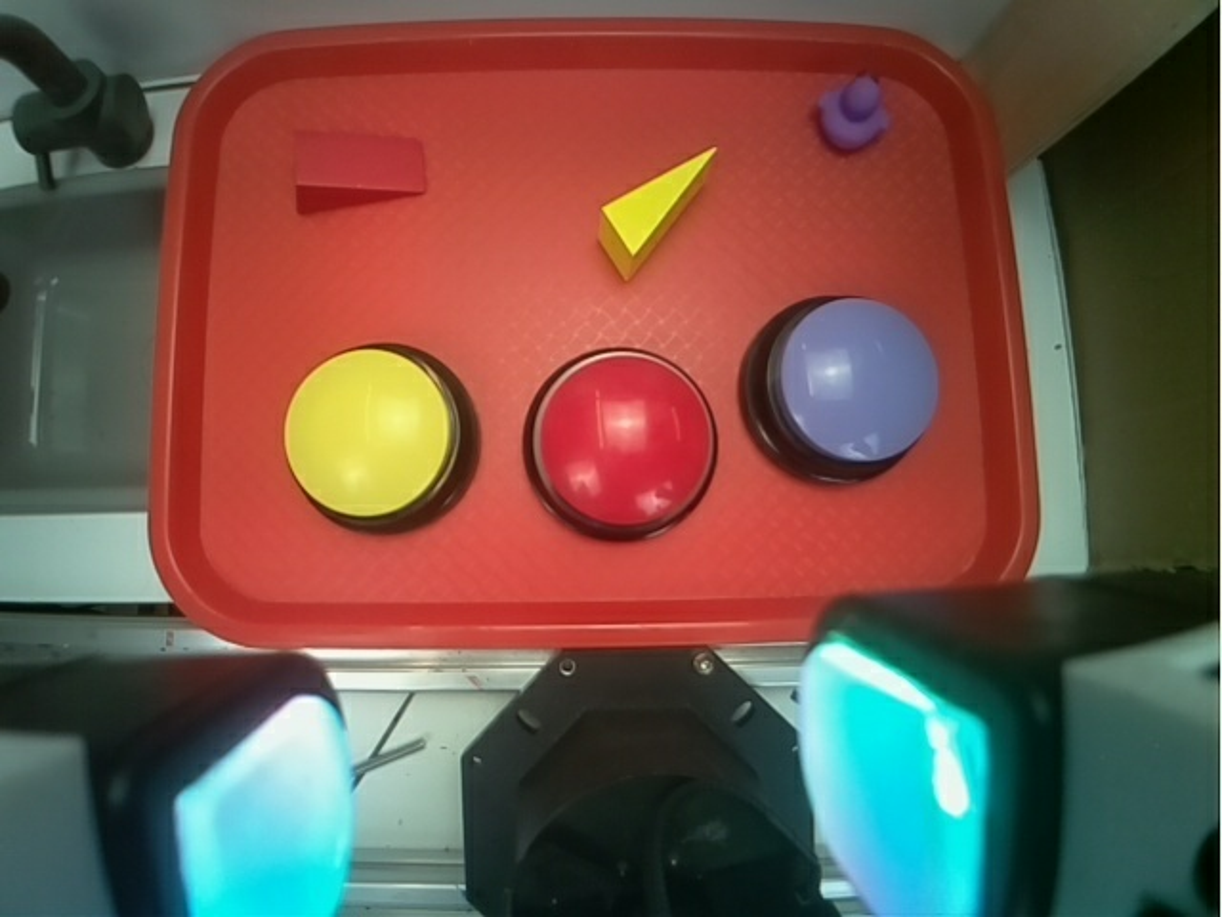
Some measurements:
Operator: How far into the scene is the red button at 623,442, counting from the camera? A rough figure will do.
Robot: Approx. 261 mm.
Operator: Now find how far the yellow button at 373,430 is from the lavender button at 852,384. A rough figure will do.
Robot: Approx. 199 mm.
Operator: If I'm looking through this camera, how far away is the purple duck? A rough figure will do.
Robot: Approx. 290 mm.
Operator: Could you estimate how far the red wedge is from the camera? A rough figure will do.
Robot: Approx. 297 mm.
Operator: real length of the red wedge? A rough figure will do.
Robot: Approx. 61 mm.
